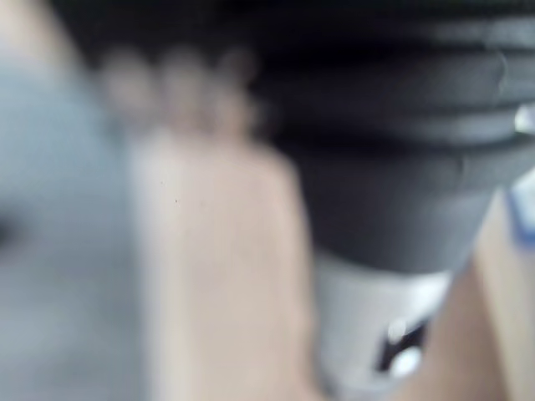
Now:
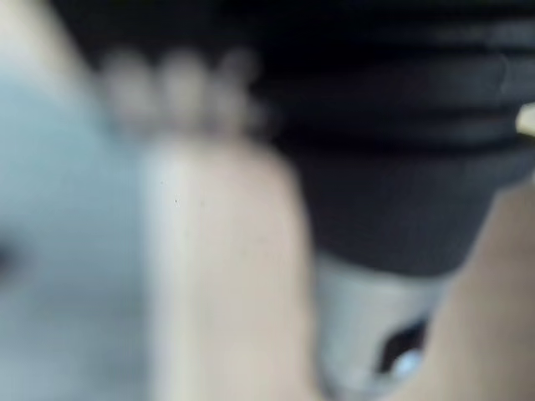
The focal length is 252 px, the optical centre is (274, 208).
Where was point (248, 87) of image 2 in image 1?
on the gripper
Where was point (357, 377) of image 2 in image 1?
moved
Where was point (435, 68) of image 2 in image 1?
on the gripper
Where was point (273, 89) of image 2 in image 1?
on the gripper
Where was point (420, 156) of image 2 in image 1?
on the gripper
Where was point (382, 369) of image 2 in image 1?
on the gripper
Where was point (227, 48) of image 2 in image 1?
on the gripper
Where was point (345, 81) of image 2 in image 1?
on the gripper
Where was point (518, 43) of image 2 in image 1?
on the gripper
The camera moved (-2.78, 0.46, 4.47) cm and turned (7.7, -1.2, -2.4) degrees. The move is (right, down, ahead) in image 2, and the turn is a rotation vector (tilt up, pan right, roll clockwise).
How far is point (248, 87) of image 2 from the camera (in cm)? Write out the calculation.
Same point in image 1: it moves with the camera, so can't triangulate
Depth ≈ 7.3 cm
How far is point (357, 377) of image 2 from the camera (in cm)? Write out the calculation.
Same point in image 1: it moved, so can't triangulate
Depth ≈ 10.0 cm
